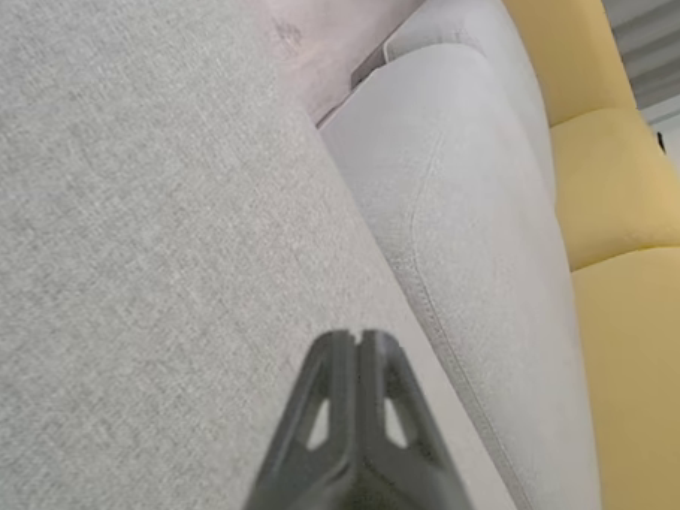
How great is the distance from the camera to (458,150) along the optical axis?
0.89 meters

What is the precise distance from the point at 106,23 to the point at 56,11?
0.073 feet

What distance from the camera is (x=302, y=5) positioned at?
5.457 ft

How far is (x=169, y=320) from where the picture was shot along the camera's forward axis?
0.657 ft

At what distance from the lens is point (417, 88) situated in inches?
44.43

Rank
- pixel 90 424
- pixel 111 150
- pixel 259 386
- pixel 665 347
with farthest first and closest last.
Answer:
1. pixel 665 347
2. pixel 259 386
3. pixel 111 150
4. pixel 90 424

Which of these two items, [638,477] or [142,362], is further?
[638,477]

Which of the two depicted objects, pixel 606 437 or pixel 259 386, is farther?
pixel 606 437

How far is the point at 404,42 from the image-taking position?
1.77 meters

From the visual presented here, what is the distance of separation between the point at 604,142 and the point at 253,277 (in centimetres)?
229.6

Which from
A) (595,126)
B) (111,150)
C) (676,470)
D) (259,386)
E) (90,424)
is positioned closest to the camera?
(90,424)

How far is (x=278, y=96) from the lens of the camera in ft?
1.17

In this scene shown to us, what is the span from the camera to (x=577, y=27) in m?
2.64

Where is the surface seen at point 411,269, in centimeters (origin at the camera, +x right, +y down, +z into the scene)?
(6.1, 1.3, 62.7)

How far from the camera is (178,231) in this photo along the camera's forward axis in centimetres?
21.9

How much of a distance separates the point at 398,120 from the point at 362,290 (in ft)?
2.12

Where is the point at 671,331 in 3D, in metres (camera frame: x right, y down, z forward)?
(0.611, 0.141, 1.332)

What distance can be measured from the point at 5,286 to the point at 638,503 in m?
1.03

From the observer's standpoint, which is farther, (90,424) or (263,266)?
(263,266)

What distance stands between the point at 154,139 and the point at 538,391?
0.60m

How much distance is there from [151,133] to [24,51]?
0.05m

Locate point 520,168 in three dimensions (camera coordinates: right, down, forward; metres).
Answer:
(0.294, -0.141, 1.200)

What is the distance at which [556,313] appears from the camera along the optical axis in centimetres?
99.4
